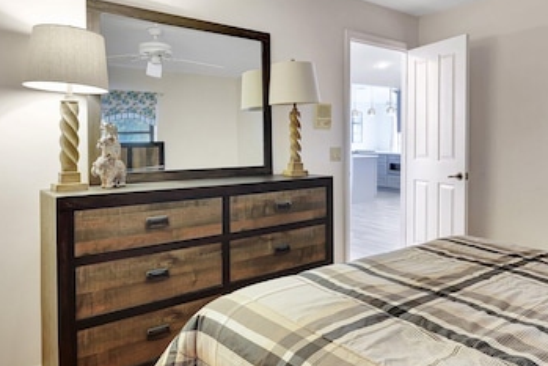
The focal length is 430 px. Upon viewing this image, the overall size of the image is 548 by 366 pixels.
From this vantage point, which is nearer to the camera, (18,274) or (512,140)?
(18,274)

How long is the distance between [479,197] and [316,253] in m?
1.67

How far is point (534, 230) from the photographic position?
3084 mm

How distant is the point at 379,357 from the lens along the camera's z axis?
3.22 ft

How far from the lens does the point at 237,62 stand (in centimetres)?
290

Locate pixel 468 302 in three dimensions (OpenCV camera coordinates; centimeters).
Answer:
(59, 36, 126)

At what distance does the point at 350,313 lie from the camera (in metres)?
1.22

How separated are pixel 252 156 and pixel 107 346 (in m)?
1.37

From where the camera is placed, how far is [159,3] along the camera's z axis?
261 centimetres

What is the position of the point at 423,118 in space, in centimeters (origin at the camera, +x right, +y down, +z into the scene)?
(132, -57, 362)

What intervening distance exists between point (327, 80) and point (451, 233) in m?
1.58

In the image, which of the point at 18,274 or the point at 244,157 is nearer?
the point at 18,274

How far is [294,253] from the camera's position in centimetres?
266

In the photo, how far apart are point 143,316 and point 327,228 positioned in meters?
1.14

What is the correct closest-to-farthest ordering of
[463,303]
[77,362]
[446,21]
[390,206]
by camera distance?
[463,303], [77,362], [446,21], [390,206]

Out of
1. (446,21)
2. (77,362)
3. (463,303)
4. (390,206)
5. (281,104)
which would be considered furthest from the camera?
(390,206)

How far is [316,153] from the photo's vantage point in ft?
10.8

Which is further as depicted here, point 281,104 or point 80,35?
point 281,104

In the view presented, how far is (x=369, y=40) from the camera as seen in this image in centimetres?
350

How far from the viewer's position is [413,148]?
3749 millimetres

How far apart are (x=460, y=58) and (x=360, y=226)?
3.09 metres

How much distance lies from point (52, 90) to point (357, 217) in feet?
16.0

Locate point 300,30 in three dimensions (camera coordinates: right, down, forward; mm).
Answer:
(210, -1128, 3123)
